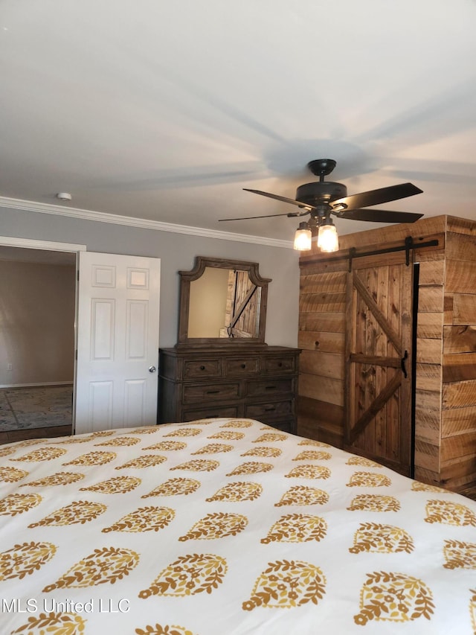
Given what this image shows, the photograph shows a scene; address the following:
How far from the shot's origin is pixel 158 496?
5.16 ft

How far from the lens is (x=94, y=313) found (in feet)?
12.5

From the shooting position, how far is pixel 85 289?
3758mm

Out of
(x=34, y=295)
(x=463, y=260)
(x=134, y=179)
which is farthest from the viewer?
(x=34, y=295)

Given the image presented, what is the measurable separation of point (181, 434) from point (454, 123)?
2.05m

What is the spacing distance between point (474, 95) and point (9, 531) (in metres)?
2.28

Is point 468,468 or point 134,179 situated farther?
point 468,468

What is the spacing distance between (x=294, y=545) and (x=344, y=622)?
30 centimetres

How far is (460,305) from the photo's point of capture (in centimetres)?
361

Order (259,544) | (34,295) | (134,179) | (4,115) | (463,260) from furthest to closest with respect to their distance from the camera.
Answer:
1. (34,295)
2. (463,260)
3. (134,179)
4. (4,115)
5. (259,544)

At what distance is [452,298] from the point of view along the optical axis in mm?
3572

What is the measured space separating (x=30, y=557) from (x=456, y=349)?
135 inches

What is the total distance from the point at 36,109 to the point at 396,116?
5.30 feet

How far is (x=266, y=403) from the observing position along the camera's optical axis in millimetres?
4293

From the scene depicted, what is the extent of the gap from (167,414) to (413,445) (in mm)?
2237

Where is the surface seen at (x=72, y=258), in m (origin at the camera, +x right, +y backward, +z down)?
(-2.80, -7.20, -0.99)

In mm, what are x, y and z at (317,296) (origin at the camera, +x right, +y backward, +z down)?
(904, -4859, -238)

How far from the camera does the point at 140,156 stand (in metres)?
2.45

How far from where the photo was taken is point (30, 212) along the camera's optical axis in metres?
3.60

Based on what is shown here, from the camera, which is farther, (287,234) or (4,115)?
(287,234)

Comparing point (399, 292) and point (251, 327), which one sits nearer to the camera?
point (399, 292)

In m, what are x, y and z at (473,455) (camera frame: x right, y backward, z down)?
(2.09, -3.78, 1.22)

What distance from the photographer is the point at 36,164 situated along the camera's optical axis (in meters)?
2.64
